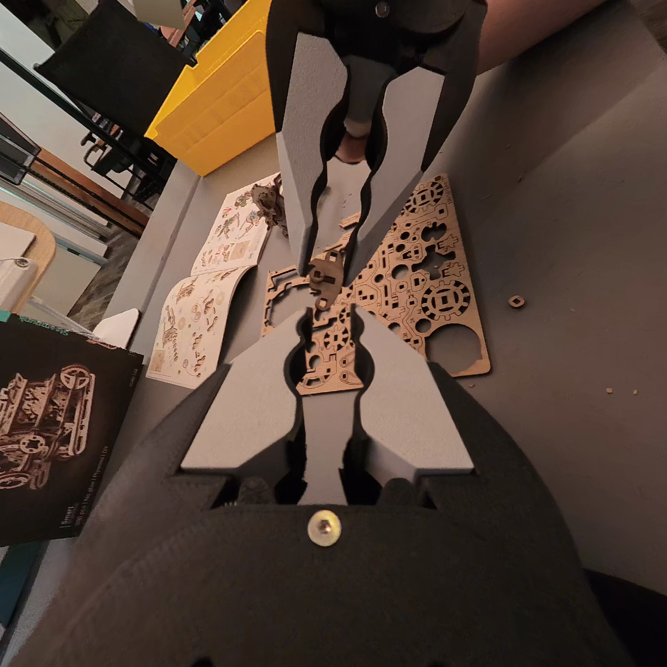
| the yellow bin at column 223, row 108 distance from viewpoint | 0.415 meters |
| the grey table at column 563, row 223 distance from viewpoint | 0.163 meters |
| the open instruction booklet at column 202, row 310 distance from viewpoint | 0.314 meters |
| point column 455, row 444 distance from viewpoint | 0.068 meters |
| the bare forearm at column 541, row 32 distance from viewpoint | 0.206 meters |
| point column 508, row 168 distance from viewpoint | 0.197 meters |
